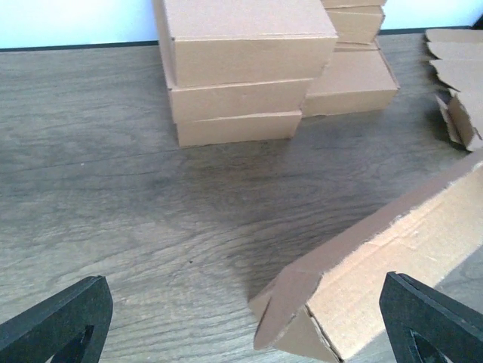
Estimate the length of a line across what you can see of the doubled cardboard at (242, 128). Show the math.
True span ≈ 18.1 cm
Endpoints: (178, 134), (298, 124)
Span in the image = √((298 - 178)² + (134 - 124)²) = 120 px
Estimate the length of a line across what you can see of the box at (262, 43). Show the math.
True span ≈ 18.1 cm
Endpoints: (170, 43), (334, 43)
Span in the image = 334 - 170 = 164 px
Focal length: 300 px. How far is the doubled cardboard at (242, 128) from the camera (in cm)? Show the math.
Depth = focal length × true span / span in the image = 300 × 18.1 / 120 = 45.2 cm
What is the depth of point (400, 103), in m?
0.555
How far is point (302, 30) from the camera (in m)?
0.320
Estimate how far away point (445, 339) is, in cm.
6.6
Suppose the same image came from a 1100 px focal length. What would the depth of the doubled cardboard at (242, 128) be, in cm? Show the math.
Depth = focal length × true span / span in the image = 1100 × 18.1 / 120 = 165.9 cm
